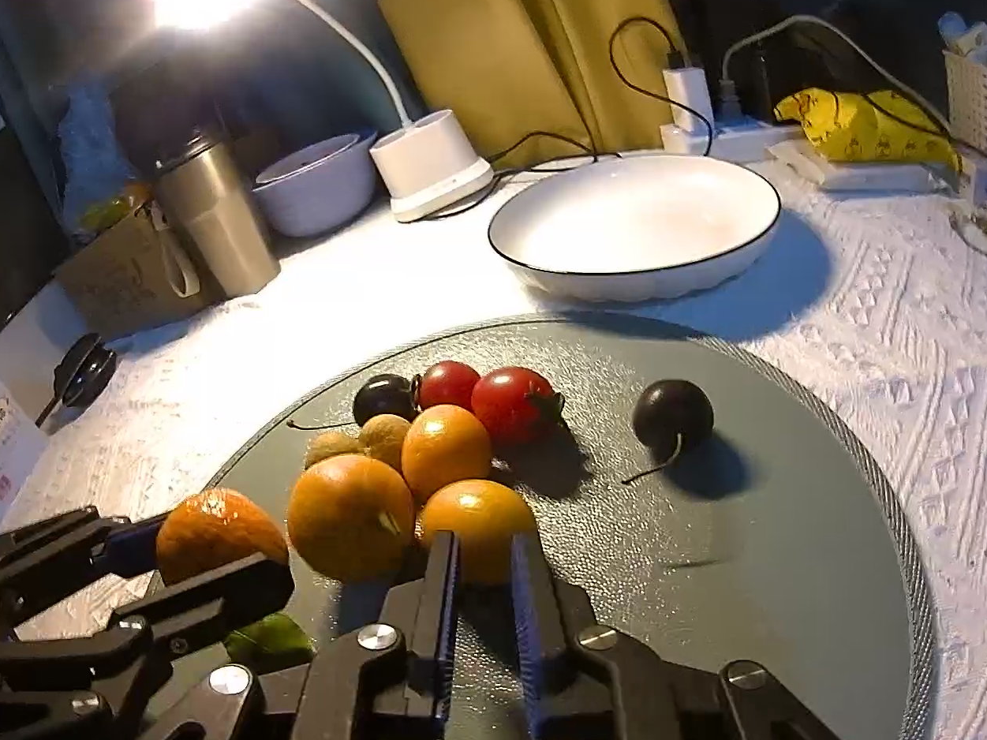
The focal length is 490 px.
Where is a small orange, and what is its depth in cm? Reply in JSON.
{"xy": [448, 443], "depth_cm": 16.0}
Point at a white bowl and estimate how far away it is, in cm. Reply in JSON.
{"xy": [645, 226], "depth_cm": 27.8}
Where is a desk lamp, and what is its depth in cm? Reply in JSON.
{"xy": [439, 169], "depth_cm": 42.8}
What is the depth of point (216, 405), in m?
0.295
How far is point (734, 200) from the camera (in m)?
0.255
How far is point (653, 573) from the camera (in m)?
0.135
